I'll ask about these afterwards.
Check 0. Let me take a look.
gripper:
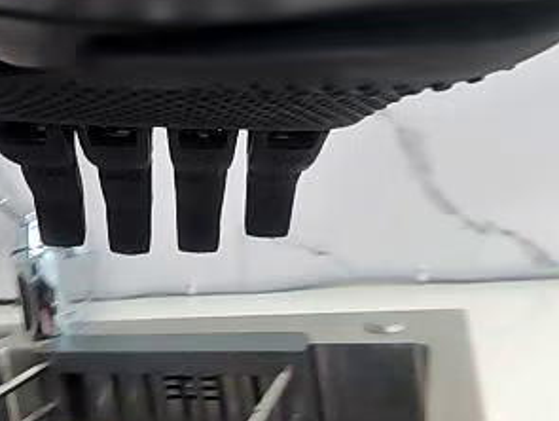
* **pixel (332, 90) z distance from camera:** 7 cm
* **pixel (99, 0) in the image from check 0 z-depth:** 5 cm
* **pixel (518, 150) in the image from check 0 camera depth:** 46 cm
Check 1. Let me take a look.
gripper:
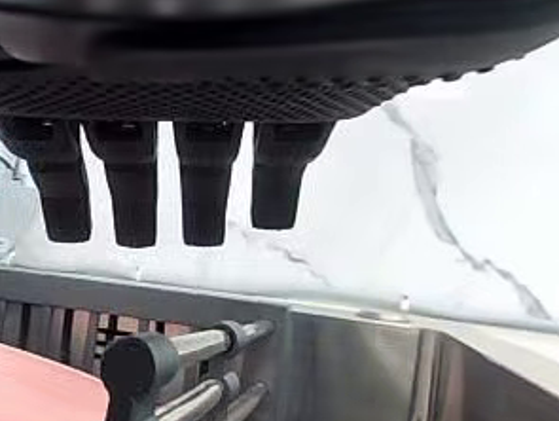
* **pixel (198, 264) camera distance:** 47 cm
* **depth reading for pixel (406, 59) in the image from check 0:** 6 cm
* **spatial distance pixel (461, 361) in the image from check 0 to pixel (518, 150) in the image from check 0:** 18 cm
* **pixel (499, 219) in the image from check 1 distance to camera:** 43 cm
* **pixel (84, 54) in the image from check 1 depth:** 6 cm
